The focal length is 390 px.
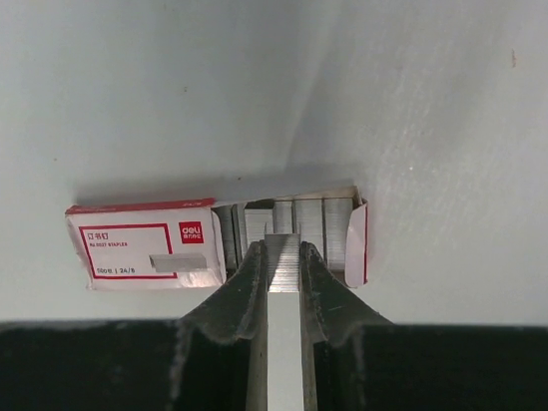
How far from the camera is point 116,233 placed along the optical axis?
17.5 centimetres

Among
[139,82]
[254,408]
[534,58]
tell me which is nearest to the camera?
[254,408]

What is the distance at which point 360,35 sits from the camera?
145 millimetres

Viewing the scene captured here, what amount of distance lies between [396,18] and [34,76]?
5.91 inches

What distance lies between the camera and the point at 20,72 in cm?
16.9

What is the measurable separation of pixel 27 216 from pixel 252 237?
0.366ft

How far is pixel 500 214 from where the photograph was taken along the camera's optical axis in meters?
0.158

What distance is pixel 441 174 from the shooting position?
157 millimetres

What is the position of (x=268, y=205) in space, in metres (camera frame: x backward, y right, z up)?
(-0.167, -0.002, 0.000)

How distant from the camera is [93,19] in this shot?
15.8 centimetres

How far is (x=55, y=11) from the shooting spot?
0.522 feet

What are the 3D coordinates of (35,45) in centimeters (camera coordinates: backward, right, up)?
(-16.5, -9.9, 6.7)

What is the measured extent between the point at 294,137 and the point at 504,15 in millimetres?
88

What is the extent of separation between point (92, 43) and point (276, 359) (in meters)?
0.167

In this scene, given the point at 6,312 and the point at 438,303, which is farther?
the point at 6,312

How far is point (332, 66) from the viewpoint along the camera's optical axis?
0.150 meters

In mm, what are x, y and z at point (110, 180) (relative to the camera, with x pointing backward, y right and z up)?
(-178, -74, 11)

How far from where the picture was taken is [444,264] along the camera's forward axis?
169 mm

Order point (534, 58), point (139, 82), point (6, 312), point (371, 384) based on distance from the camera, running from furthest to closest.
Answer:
point (6, 312) > point (139, 82) > point (534, 58) > point (371, 384)

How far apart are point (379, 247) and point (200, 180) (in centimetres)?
8.4

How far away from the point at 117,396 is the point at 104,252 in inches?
6.34

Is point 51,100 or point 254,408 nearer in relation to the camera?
point 254,408

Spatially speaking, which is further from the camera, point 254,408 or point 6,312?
point 6,312
